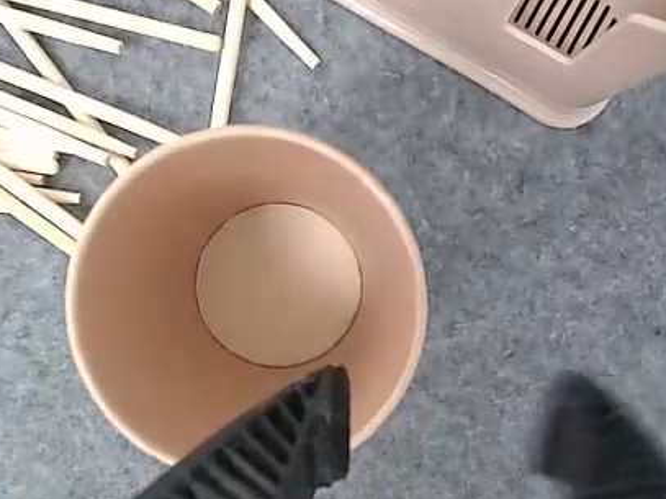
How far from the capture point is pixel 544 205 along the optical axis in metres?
0.27

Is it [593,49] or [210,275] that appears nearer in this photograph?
[593,49]

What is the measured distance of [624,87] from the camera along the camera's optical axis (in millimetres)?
208

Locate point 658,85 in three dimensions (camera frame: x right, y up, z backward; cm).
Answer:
(12.2, 6.1, -26.8)

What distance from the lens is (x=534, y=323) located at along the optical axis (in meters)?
0.27

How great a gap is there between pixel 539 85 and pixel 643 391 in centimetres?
12.1

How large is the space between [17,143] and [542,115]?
0.605ft

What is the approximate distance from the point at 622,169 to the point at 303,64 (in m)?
0.12

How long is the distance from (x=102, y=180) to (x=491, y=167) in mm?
139

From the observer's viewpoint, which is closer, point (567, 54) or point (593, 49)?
point (593, 49)

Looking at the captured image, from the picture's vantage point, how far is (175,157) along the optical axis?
0.18 m

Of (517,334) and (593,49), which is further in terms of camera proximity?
(517,334)

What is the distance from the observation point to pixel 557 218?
268 millimetres

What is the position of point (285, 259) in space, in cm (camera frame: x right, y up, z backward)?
(-1.6, -0.3, -26.0)

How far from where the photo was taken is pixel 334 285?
10.22 inches

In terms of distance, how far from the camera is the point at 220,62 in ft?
0.88

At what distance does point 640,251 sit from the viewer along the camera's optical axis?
268mm

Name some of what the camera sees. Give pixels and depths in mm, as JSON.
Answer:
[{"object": "paper cups", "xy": [264, 290], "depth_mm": 260}]
